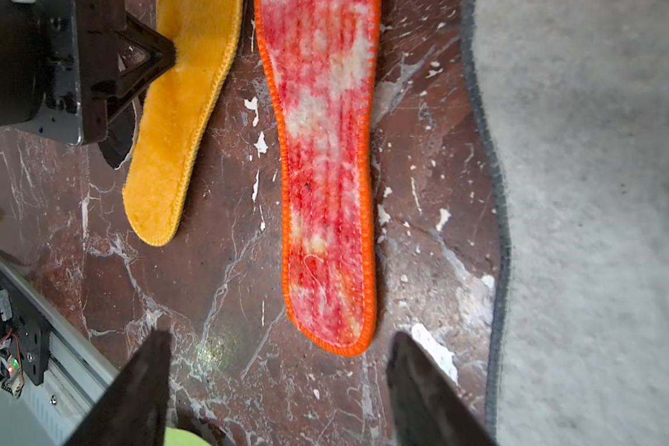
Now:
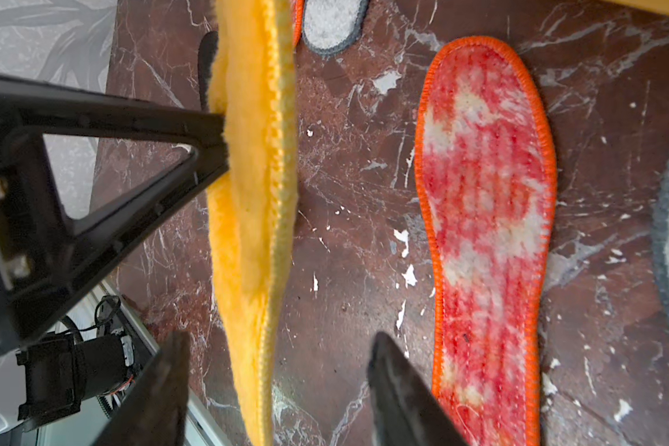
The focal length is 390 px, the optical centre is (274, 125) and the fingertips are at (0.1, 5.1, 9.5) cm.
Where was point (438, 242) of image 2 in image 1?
[280, 96]
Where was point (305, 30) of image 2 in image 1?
out of view
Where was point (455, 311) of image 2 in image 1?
[298, 163]
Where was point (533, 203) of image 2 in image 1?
[359, 28]
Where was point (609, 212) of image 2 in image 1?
[428, 24]
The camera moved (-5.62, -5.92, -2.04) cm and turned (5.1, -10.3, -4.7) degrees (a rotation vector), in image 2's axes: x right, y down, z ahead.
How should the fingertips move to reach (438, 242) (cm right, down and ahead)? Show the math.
Match in image 1: (280, 96)
Lens distortion: small, but non-square pixels can throw off triangulation
Depth by eye ≈ 23.4 cm
Right of the camera ≈ 9.9 cm
Down from the camera ≈ 6.5 cm
Offset = (right, down, depth) - fingertips = (9.9, 6.5, 23.4) - (0.1, 5.1, 9.5) = (9.8, 1.4, 13.9) cm
Between the fingers? no
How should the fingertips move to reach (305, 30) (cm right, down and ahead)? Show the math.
Match in image 1: out of view, so can't triangulate
Depth by eye ≈ 32.9 cm
Right of the camera ≈ 2.7 cm
Down from the camera ≈ -7.4 cm
Offset = (right, down, depth) - fingertips = (2.7, -7.4, 32.9) - (0.1, 5.1, 9.5) = (2.6, -12.5, 23.4) cm
Between the fingers? no
